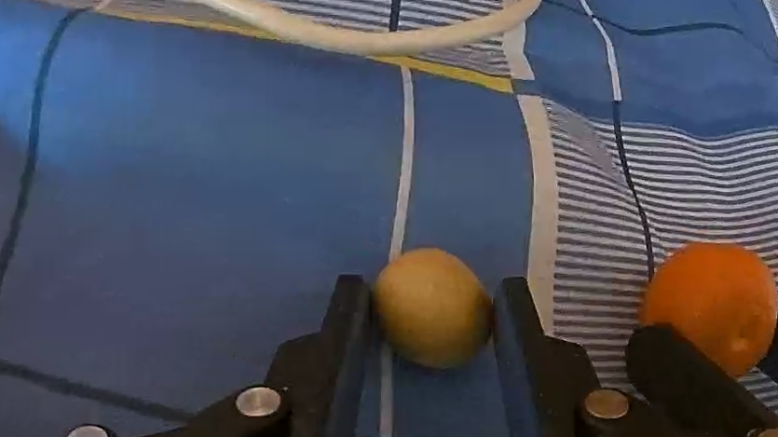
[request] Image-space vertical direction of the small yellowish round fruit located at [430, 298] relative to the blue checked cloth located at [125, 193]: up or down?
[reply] Down
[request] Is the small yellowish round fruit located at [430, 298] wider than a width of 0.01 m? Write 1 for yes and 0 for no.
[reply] 1
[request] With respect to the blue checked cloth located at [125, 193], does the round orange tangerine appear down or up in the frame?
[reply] Down
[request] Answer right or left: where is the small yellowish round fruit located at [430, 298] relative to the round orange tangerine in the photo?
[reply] Left
